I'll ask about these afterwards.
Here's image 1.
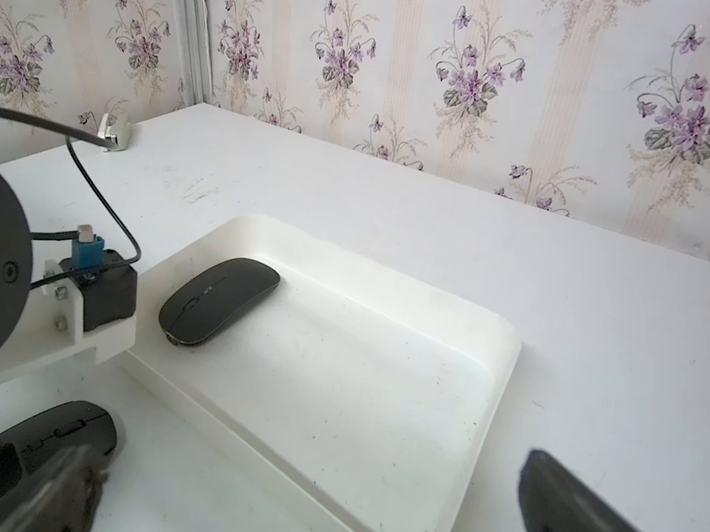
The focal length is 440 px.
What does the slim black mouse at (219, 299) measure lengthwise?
10.7cm

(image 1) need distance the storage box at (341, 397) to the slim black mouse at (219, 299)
12.3cm

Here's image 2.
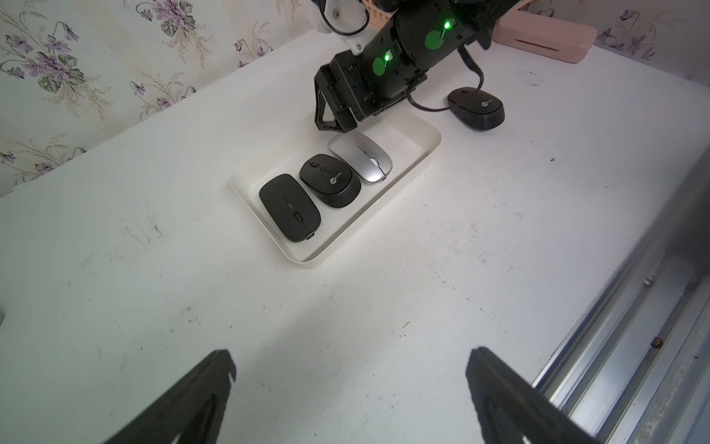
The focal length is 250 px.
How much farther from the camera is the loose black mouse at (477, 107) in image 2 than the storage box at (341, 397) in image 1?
7.9cm

